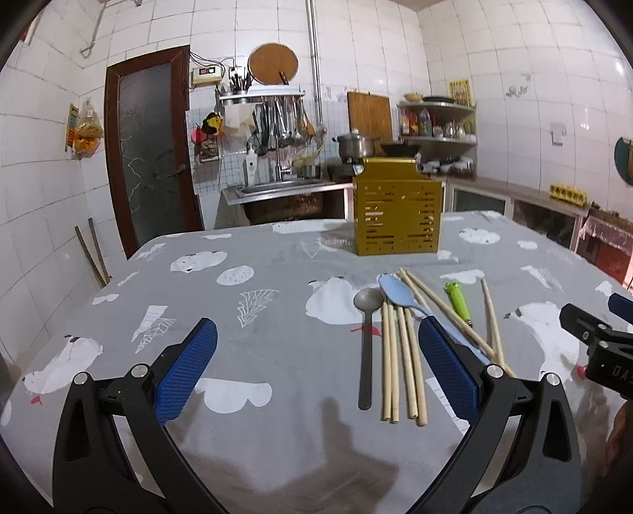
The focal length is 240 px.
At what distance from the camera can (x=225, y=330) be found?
0.25 meters

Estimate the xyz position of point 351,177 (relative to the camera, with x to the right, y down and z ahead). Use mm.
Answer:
(205, -443, 1398)

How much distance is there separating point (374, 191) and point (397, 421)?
1.075 feet

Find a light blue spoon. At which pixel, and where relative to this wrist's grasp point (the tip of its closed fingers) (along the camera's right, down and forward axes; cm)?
[397,293], offset (9.7, 1.5, 14.8)

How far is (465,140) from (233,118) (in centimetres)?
185.2

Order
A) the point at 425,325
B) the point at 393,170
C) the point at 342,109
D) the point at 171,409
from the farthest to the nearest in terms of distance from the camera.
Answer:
the point at 342,109 → the point at 393,170 → the point at 425,325 → the point at 171,409

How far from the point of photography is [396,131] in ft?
6.38

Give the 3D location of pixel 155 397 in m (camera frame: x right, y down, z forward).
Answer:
(-0.051, 0.046, 0.054)

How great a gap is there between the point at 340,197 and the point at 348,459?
1.29 metres

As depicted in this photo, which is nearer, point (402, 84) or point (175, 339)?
point (175, 339)

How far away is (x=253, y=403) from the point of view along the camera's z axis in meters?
0.17

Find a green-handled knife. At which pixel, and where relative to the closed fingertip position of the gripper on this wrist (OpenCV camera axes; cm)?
[456,298], offset (17.4, 2.4, 13.5)

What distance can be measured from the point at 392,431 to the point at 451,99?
240.5 cm

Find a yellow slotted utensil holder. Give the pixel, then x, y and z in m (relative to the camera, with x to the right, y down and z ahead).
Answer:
[397, 205], at (0.134, -0.078, 0.385)

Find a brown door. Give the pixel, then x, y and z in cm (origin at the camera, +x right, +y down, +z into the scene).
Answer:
(150, 150), at (-112.0, -68.6, 126.1)

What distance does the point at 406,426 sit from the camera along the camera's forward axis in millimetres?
136

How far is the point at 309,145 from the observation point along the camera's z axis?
5.422 ft

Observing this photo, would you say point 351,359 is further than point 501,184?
No

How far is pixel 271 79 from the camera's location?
1393 mm

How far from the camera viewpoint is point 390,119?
1.86 m

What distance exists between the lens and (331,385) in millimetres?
183

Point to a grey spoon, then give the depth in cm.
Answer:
(366, 335), 23.6 cm
